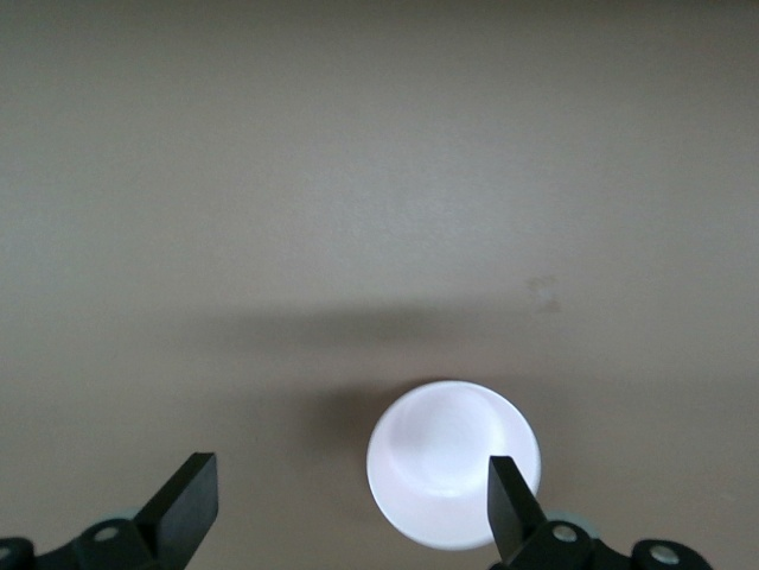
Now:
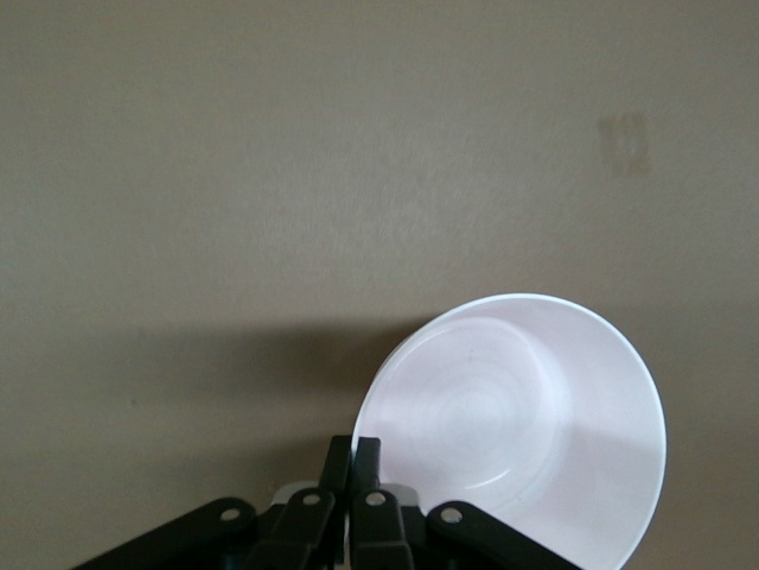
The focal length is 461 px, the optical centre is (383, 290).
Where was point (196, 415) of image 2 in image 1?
[292, 446]
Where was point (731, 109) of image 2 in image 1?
[608, 273]
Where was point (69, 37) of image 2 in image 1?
[224, 235]
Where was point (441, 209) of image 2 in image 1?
[433, 332]
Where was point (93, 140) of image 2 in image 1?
[236, 293]
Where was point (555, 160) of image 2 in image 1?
[501, 304]
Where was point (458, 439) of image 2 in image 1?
[440, 464]
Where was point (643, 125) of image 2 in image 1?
[555, 282]
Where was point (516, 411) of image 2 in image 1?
[474, 449]
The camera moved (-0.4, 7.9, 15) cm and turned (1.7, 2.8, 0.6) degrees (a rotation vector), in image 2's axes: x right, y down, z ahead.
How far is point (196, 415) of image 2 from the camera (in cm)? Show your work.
In image 1: (292, 446)
Lens distortion: small
Without the rotation = (292, 446) rotated by (-1.7, -2.8, -0.6) degrees = (269, 464)
Shift in x = 269 - 196 = 73 px
Pixels from centre = 269 - 383 = -114 px
Depth = (focal length · move right - pixels from centre · move ahead) / shift = (461 · (-0.4) - (-114) · 15) / 73 = (-184.4 - (-1710)) / 73 = 1525.6 / 73 = 20.9 cm
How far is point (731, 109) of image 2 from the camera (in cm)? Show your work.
In image 1: (608, 273)
Lens distortion: small
Without the rotation = (608, 273) rotated by (-1.7, -2.8, -0.6) degrees = (580, 285)
Shift in y = 285 - 109 = 176 px
Pixels from centre = 285 - 290 = -5 px
Depth = (focal length · move down - pixels from centre · move ahead) / shift = (461 · 7.9 - (-5) · 15) / 176 = (3641.9 - (-75)) / 176 = 3716.9 / 176 = 21.1 cm
